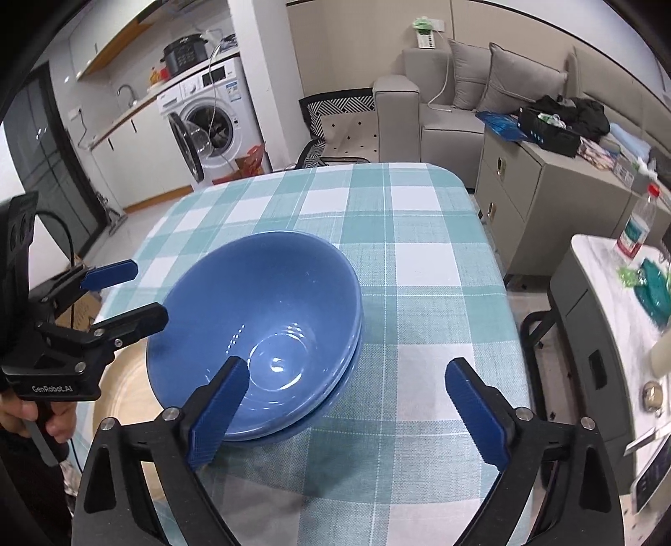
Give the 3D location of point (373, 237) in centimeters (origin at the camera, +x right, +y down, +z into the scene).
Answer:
(3.5, -7.2, 34.4)

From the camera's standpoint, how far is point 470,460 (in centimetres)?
16.5

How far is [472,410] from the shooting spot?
0.258ft

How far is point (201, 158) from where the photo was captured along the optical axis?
1.144 metres

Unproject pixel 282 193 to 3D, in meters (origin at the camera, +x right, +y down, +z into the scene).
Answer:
(-0.124, -0.185, 0.456)

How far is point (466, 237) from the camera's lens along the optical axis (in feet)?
1.055

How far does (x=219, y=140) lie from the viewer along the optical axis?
119.1cm

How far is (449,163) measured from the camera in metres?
0.984

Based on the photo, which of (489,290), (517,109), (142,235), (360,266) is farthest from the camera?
(142,235)

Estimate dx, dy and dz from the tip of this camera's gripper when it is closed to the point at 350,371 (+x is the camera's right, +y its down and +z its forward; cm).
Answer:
(0.1, 1.0, 1.7)

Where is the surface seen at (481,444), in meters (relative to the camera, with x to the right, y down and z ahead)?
(0.046, 0.053, 0.068)

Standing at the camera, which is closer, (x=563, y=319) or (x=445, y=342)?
(x=445, y=342)

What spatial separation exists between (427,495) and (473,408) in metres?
0.146

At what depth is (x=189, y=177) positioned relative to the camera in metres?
1.500

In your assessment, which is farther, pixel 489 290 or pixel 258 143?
pixel 258 143

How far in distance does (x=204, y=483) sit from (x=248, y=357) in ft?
0.474

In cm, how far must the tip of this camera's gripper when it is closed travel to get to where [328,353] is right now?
7.5

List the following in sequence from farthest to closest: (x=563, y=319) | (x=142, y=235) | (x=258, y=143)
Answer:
(x=142, y=235) > (x=258, y=143) > (x=563, y=319)

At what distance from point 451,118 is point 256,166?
1.049 metres

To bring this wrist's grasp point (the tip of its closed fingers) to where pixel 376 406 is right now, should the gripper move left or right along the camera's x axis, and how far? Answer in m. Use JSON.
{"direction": "right", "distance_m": 0.024}

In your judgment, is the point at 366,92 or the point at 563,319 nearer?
the point at 563,319

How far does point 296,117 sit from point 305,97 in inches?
10.32

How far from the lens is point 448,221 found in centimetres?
34.7

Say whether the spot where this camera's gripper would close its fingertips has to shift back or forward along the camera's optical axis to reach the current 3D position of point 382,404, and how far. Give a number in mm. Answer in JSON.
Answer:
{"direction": "forward", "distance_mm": 81}

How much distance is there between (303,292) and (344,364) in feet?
0.341

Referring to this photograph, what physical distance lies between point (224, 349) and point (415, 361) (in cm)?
17.8

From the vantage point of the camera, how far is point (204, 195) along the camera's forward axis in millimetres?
531
